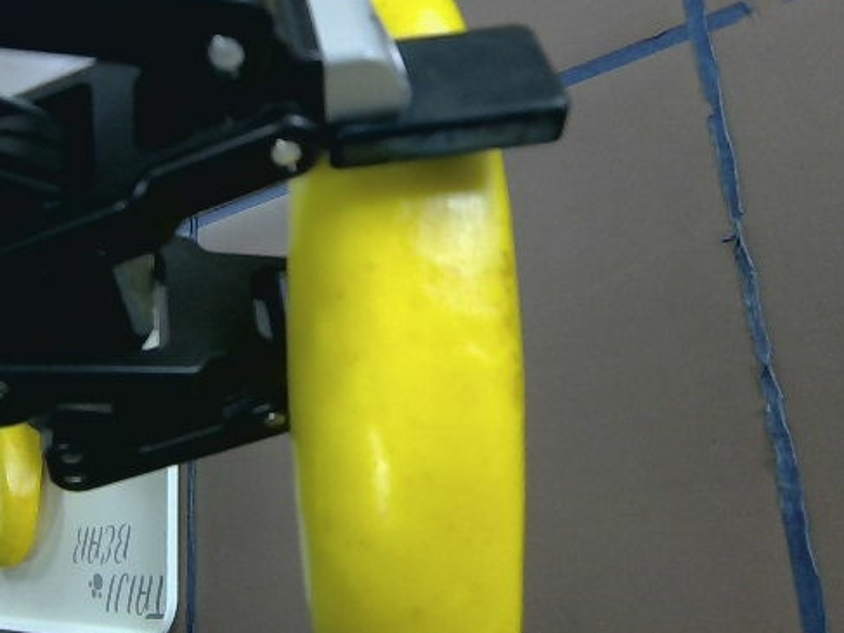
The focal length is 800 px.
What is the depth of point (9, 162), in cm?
12.0
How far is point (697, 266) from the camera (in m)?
0.383
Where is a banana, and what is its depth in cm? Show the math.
Position in the image: (404, 347)
Opposite edges: (292, 414), (523, 411)
Size in pixels = √((523 − 292)² + (414 − 411)²) = 231 px
Actual size ≈ 3.6 cm
Distance from the camera = focal length × actual size / size in pixels = 800 × 3.6 / 231 = 12.5 cm
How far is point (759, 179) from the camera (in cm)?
37.2
